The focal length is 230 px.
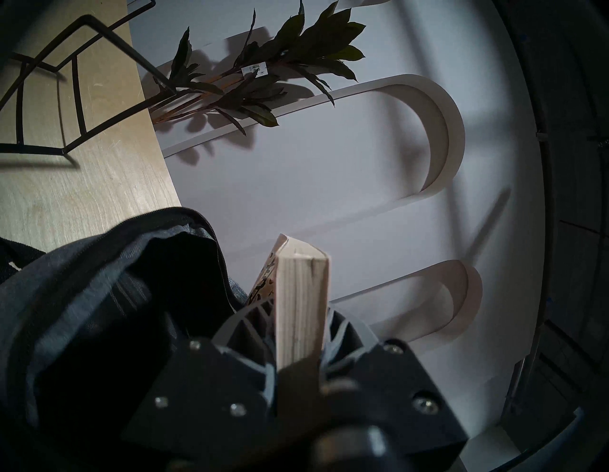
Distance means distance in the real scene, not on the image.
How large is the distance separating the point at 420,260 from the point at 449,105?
1078 mm

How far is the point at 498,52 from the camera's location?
1245mm

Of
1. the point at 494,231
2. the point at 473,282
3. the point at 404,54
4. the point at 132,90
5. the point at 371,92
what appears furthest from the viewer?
the point at 473,282

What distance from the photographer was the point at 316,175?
1590 millimetres

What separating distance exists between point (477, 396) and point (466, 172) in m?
2.791

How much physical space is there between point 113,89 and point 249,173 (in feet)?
4.240

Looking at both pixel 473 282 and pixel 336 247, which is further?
pixel 473 282

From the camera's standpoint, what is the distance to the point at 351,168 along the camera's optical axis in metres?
1.590

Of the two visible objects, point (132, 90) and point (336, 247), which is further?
point (336, 247)

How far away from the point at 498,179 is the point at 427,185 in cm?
53.2

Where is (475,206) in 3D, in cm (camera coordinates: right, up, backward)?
(125.7, 19.8, -151.9)

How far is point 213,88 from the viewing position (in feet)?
3.359

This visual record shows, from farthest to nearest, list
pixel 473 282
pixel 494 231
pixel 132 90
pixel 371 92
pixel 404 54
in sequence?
1. pixel 473 282
2. pixel 494 231
3. pixel 371 92
4. pixel 404 54
5. pixel 132 90

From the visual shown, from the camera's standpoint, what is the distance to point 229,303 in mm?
241

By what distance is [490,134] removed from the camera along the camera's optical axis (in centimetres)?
139.8

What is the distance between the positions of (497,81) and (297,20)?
58.56 inches

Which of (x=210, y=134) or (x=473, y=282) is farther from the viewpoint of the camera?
(x=473, y=282)

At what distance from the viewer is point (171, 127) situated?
126.5 centimetres

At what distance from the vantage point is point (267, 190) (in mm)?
1594

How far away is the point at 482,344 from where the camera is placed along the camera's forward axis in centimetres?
184.4

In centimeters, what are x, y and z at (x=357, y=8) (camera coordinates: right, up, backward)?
(34.9, 136.8, -115.5)

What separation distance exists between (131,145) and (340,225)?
131.7cm

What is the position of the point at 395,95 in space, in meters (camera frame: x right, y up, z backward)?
(0.662, 0.957, -1.488)
